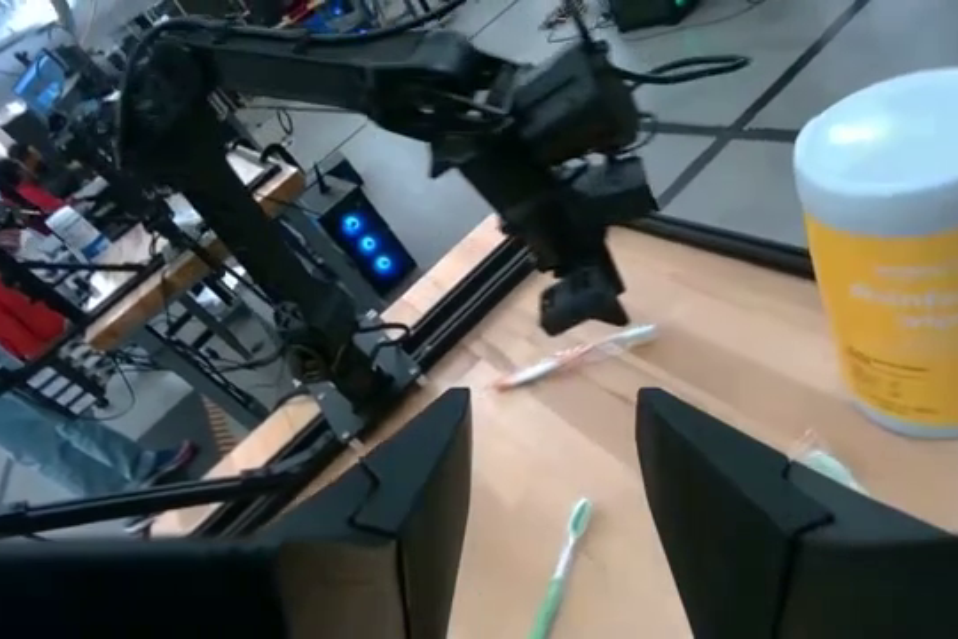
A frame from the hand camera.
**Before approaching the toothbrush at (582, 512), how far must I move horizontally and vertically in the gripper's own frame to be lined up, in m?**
Right by 0.051 m / down by 0.259 m.

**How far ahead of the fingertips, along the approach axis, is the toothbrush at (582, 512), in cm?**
Approximately 28.8 cm.

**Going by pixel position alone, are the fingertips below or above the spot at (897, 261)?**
Below.

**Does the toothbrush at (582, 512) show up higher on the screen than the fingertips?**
No.

